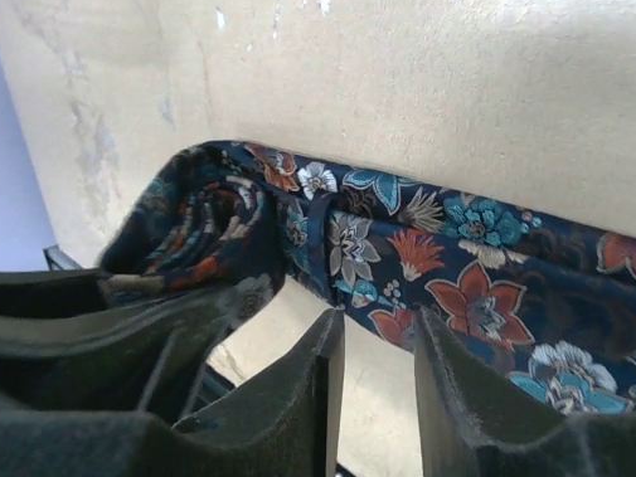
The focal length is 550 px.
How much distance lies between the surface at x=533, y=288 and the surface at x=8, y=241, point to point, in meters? 0.614 m.
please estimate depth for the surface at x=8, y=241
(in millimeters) 624 mm.
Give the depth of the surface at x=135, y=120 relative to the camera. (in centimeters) 35.8 cm.
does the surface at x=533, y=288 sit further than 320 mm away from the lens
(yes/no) No.
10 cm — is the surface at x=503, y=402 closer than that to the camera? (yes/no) Yes.
